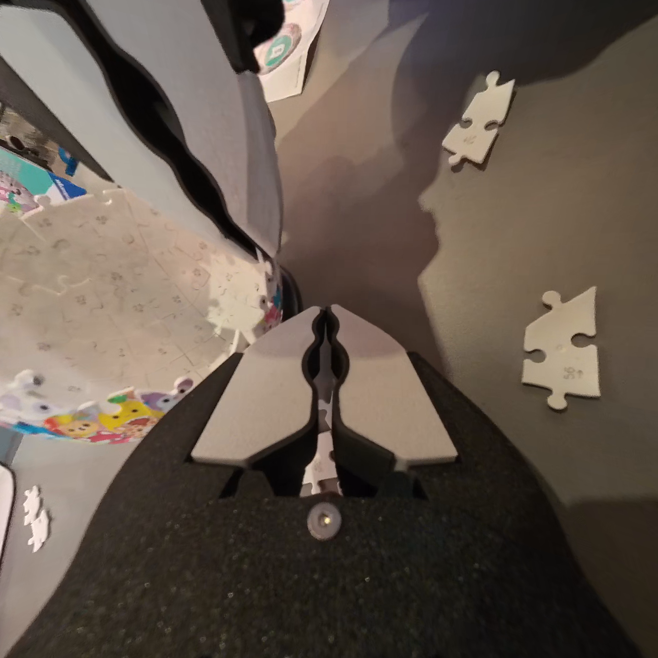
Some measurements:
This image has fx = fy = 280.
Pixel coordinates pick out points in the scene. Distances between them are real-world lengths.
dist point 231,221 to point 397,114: 13.2 cm
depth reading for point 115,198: 14.9 cm
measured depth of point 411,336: 13.7 cm
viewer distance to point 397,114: 16.2 cm
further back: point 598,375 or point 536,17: Point 536,17
